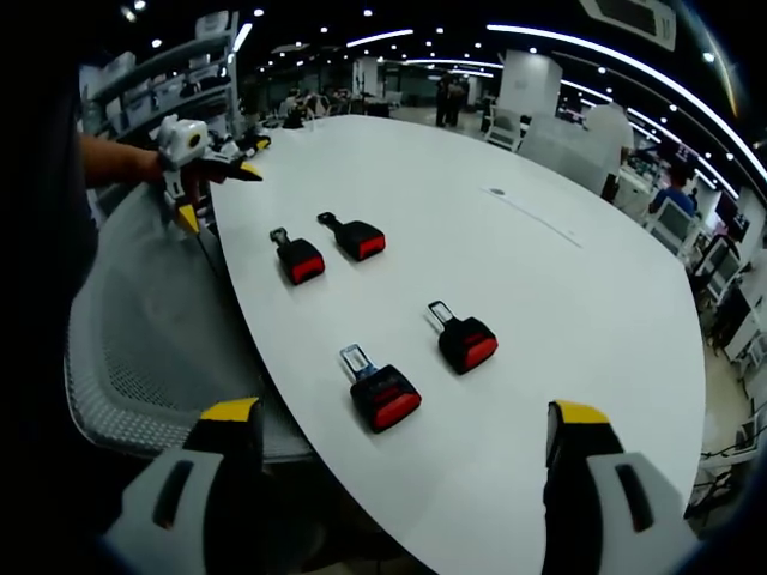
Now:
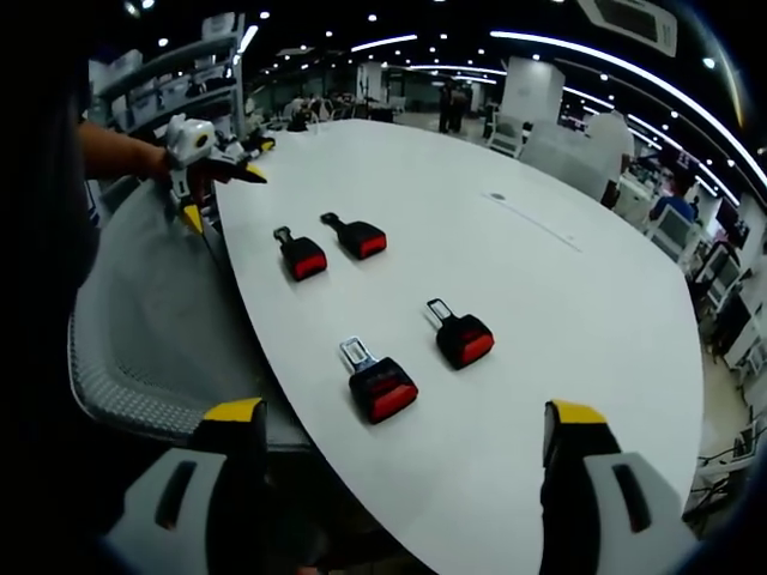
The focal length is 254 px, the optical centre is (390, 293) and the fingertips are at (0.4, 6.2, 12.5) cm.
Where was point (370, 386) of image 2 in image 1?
[372, 395]
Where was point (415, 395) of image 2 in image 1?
[418, 403]
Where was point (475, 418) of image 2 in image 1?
[478, 423]
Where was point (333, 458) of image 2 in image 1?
[334, 466]
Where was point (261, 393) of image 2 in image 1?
[259, 397]
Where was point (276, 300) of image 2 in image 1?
[273, 305]
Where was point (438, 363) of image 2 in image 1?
[440, 368]
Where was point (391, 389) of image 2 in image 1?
[394, 398]
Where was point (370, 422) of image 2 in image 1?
[373, 431]
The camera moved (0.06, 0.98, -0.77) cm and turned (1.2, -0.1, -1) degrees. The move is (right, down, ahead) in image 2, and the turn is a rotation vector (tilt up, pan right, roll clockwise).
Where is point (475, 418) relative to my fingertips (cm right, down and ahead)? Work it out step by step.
Same point in image 1: (478, 423)
Lens distortion: too large to triangulate
Depth ≈ 21.2 cm
Right of the camera ≈ 8.1 cm
Down from the camera ≈ 12.0 cm
From the fingertips = (right, down, depth) - fingertips = (8.1, 12.0, 21.2) - (0.4, 6.2, 12.5) = (7.7, 5.8, 8.7) cm
Would closing now pinch that exact spot? no
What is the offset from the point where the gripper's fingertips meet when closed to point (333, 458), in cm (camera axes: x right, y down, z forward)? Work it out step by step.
Same point in image 1: (334, 466)
Lens distortion: too large to triangulate
Depth ≈ 18.2 cm
Right of the camera ≈ -4.9 cm
Down from the camera ≈ 14.2 cm
From the fingertips = (right, down, depth) - fingertips = (-4.9, 14.2, 18.2) - (0.4, 6.2, 12.5) = (-5.3, 8.0, 5.7) cm
Would closing now pinch that exact spot? no
